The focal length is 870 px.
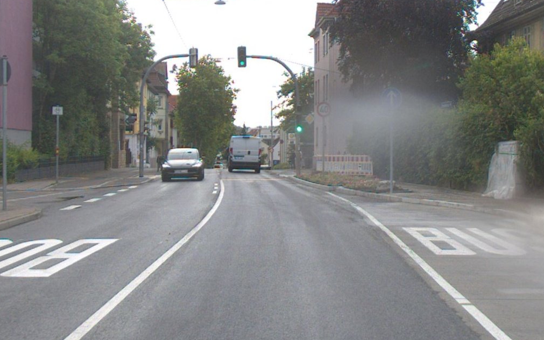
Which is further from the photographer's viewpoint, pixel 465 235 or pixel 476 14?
pixel 476 14

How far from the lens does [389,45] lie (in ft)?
141

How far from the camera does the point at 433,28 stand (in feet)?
143

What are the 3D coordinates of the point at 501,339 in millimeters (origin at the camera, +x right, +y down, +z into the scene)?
(1805, 1275, 6818)

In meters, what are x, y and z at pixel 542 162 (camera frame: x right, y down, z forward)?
(7.25, -0.18, 23.06)

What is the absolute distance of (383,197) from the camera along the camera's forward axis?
24959mm

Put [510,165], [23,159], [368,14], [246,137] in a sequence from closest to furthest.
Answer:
[510,165] → [23,159] → [368,14] → [246,137]

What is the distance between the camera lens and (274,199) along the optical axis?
24.1 meters

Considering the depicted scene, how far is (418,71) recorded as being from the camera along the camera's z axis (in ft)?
137

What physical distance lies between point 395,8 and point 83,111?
1879cm

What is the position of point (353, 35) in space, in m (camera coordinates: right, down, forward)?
(4.33, -6.82, 45.79)

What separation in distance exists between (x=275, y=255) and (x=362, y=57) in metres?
35.2

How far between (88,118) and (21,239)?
41603mm

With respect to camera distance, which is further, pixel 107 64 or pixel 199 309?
pixel 107 64

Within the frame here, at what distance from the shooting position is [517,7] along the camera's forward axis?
1737 inches

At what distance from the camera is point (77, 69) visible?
46.4 metres

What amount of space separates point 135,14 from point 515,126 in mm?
37609

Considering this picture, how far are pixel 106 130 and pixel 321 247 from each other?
5377cm

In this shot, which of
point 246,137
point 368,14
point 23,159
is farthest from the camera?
point 246,137

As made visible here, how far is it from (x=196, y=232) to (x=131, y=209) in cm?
591

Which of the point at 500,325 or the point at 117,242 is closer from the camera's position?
the point at 500,325

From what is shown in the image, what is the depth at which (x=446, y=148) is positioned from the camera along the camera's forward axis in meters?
28.0

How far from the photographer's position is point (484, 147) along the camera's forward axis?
25.0 meters
